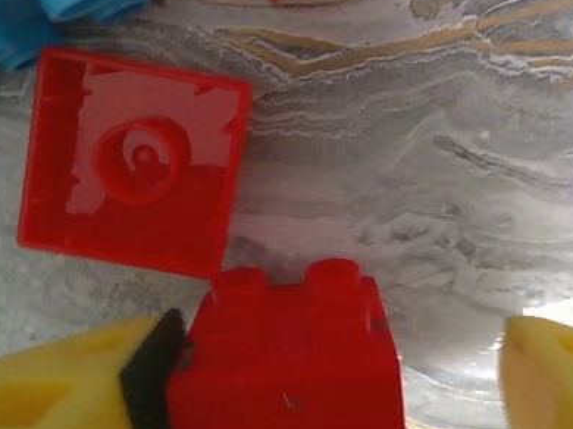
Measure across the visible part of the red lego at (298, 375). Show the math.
Real size ~ 3.1 cm
Endpoints: (169, 385), (399, 368)
Size in the image = sqrt((399 - 169)**2 + (385 - 368)**2) = 231 px
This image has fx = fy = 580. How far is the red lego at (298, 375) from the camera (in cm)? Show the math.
Depth = focal length * real size / size in the image = 580 * 3.1 / 231 = 7.8 cm
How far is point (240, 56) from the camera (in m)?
0.100
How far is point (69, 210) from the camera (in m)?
0.091
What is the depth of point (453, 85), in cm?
10.3
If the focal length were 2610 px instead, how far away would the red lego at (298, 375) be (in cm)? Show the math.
Depth = focal length * real size / size in the image = 2610 * 3.1 / 231 = 35.0 cm
